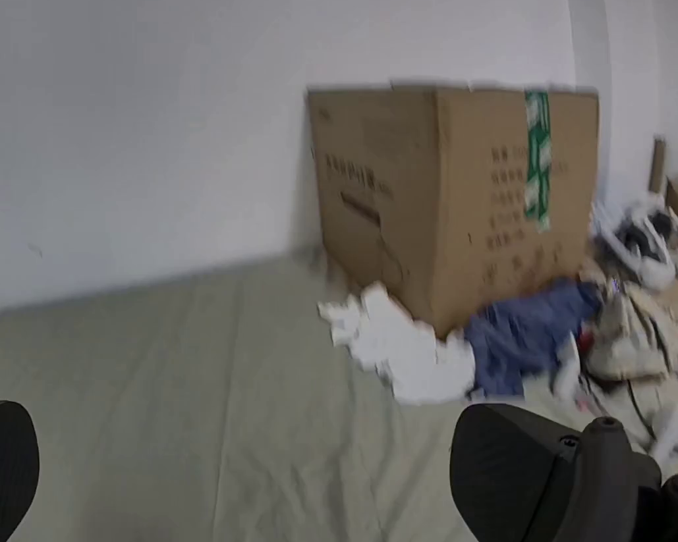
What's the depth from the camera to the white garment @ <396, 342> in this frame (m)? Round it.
0.72 m
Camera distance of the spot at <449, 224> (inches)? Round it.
26 in
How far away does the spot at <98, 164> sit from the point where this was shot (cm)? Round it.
87 cm
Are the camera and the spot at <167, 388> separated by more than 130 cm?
No
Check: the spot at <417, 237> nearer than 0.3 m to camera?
No
